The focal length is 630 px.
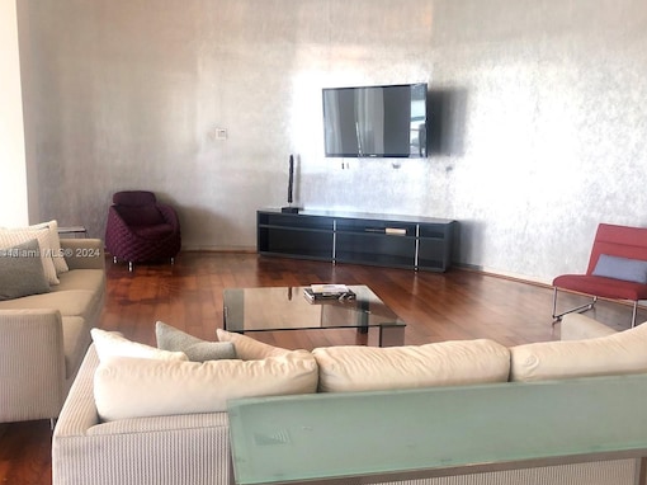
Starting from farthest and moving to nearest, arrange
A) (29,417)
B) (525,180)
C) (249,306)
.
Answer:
(525,180) → (249,306) → (29,417)

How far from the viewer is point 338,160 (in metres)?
7.82

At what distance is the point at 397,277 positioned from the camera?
6741mm

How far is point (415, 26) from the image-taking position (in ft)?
23.7

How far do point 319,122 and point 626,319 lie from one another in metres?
4.29

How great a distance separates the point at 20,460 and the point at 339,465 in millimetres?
1883

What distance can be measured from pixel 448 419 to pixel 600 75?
16.8ft

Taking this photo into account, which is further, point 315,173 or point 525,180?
point 315,173

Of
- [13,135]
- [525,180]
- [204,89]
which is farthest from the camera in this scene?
[204,89]

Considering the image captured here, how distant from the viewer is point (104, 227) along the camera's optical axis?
7.79 m

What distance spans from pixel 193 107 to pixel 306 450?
691 cm

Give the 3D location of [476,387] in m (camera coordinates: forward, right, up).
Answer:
(1.90, 0.47, -0.44)

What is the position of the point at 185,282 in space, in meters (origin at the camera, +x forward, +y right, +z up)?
(6.22, -1.35, -0.39)

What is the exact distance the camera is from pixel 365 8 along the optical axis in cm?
747

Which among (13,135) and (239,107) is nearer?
(13,135)

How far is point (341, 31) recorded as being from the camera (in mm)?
7603

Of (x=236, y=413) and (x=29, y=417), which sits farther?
(x=29, y=417)

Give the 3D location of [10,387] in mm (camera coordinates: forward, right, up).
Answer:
(2739, -1345, -626)

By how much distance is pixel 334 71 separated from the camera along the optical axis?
302 inches

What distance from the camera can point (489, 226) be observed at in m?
6.92

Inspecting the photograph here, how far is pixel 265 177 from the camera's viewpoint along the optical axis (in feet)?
26.5

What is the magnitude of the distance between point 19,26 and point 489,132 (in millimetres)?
4594

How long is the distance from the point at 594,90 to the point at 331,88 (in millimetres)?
3012
